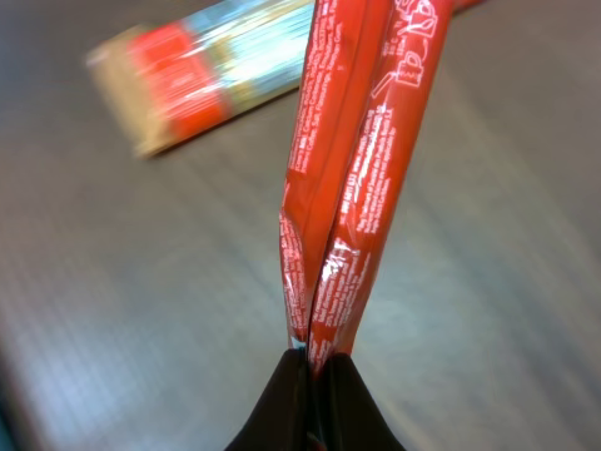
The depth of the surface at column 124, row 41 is 289 millimetres.
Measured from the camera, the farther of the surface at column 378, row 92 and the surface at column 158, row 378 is the surface at column 158, row 378.
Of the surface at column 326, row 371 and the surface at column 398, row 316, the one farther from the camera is the surface at column 398, row 316.
